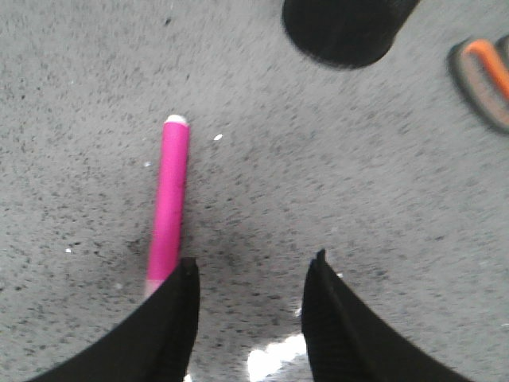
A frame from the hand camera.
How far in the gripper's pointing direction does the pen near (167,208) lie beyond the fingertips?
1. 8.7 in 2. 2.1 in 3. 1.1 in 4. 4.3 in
4
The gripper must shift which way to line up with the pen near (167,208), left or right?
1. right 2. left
2
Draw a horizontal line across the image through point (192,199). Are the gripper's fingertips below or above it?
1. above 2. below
2
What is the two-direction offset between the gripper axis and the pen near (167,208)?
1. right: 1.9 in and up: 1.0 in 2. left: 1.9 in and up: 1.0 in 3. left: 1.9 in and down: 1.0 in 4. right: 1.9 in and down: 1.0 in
3
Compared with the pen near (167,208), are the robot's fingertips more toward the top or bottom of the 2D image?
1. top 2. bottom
2
